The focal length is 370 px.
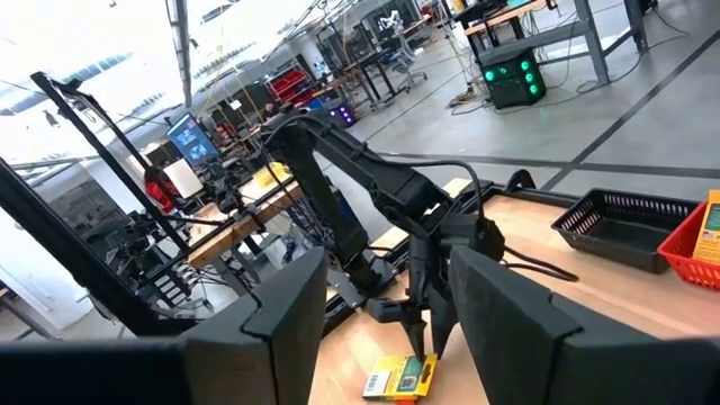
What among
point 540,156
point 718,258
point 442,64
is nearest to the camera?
point 718,258

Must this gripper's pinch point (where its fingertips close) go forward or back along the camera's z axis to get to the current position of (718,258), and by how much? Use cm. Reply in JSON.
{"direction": "forward", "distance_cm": 31.5}

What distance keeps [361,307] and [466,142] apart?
325.2 cm

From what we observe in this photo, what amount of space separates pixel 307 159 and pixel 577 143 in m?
2.634

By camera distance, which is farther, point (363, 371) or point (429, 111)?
point (429, 111)

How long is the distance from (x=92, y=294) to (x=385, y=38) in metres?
5.388

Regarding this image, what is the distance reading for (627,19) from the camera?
355.2 cm

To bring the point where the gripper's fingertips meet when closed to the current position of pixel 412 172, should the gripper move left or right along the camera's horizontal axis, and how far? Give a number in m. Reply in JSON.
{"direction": "right", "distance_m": 0.065}

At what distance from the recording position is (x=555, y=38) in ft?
11.043

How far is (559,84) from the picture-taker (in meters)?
3.727

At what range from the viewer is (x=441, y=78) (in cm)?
564.0

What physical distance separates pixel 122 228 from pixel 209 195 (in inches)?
23.27

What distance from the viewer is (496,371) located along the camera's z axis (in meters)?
0.078

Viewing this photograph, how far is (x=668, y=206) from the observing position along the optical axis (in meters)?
0.518

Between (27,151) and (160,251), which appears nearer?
(160,251)

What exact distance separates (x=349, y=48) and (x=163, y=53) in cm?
243.6

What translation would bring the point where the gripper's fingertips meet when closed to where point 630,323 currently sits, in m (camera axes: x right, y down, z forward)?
(0.331, 0.136, 0.345)

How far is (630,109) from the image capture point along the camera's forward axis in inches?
104.33

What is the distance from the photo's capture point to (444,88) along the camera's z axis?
221.00 inches

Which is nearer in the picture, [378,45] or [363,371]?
[363,371]

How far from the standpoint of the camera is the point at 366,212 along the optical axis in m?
3.412

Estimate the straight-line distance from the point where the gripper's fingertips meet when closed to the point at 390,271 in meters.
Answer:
0.700

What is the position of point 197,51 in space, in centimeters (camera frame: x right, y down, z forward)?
(-207.0, -191.5, 467.7)

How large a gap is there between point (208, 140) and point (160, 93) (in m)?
1.728

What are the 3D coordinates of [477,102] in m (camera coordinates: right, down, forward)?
(1.499, -1.219, 4.579)

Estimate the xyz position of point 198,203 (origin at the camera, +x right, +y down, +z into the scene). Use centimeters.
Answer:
(-119.6, 2.3, 273.1)

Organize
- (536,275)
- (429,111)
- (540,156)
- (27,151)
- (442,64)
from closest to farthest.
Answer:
(536,275) < (540,156) < (27,151) < (429,111) < (442,64)
